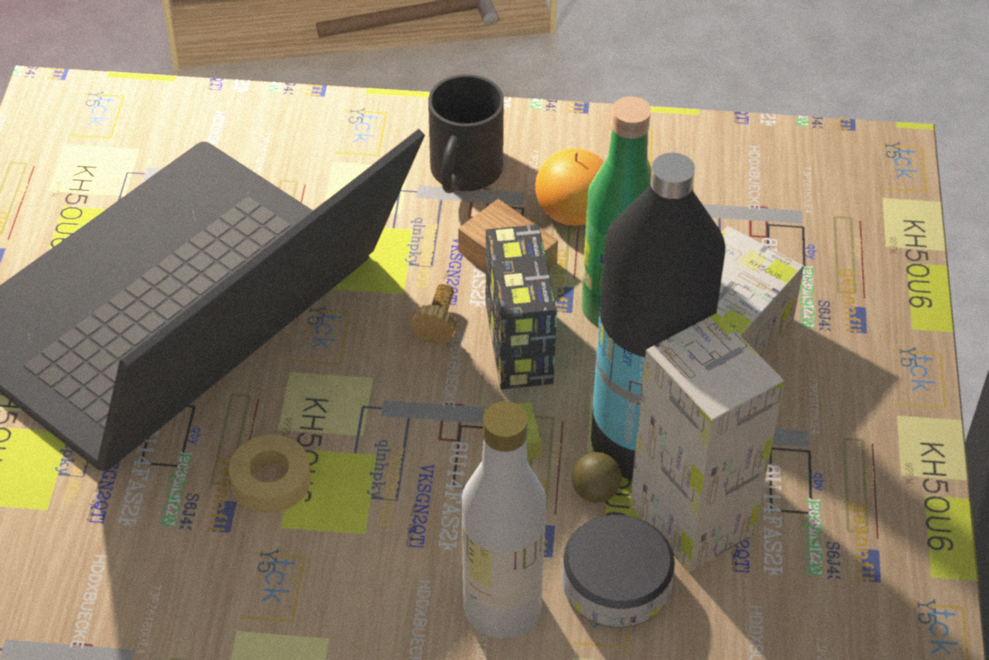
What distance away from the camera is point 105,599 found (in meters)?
1.432

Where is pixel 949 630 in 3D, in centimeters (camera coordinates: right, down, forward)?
(34.6, 22.8, 141.8)

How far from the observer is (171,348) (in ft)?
4.545

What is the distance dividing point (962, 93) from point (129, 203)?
189.0 centimetres

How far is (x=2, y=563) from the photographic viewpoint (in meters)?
1.452

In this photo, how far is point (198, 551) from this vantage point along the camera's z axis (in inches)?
57.50

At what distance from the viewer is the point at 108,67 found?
10.537 feet

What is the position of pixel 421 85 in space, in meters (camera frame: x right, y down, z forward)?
(-0.125, -0.418, 3.186)

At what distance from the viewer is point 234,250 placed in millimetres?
1655

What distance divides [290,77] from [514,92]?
384 mm

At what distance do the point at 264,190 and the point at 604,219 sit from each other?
1.169 feet

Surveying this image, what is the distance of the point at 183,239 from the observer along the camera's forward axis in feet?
5.453

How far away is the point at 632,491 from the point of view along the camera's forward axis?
147.6 centimetres

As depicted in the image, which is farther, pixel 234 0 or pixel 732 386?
pixel 234 0

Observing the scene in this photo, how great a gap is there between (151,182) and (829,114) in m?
1.697

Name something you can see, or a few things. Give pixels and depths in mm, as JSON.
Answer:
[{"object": "box", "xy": [520, 306], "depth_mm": 1502}, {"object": "bolt", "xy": [436, 318], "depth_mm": 1573}]

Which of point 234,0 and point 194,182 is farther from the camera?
point 234,0
